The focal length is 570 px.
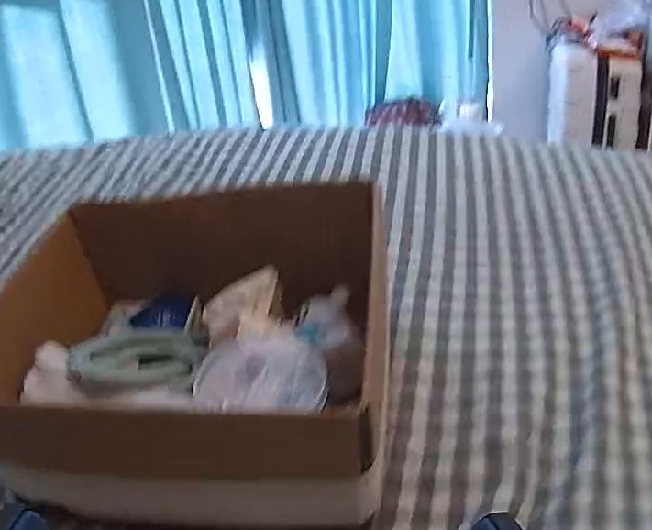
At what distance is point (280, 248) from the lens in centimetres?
37.4

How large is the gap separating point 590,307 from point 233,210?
0.257 metres

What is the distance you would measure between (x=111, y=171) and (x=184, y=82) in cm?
107.5

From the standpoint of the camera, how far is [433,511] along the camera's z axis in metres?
0.272

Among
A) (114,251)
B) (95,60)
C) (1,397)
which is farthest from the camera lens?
(95,60)

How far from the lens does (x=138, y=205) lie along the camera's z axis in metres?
0.366

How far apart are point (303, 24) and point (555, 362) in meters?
2.129

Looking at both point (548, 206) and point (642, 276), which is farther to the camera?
point (548, 206)

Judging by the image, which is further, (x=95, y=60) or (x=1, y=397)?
(x=95, y=60)

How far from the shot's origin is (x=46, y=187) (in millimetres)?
648

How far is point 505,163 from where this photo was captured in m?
0.552

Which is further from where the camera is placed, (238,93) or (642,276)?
(238,93)

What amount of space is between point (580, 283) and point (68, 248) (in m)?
0.371

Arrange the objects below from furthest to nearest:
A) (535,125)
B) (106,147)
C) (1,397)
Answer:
(535,125), (106,147), (1,397)

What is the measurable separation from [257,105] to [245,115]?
0.153 m

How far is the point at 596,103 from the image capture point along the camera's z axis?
62.69 inches

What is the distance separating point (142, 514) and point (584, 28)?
197.6 centimetres

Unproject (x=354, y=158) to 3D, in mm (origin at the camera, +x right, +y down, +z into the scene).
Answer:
(30, -110, 577)

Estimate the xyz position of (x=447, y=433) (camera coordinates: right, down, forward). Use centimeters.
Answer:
(7.2, 9.4, 31.1)

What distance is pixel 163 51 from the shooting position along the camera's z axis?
1.456m

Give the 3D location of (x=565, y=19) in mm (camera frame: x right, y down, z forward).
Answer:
(883, -918, 1806)

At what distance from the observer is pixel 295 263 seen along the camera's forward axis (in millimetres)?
378

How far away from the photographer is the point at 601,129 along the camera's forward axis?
63.93 inches
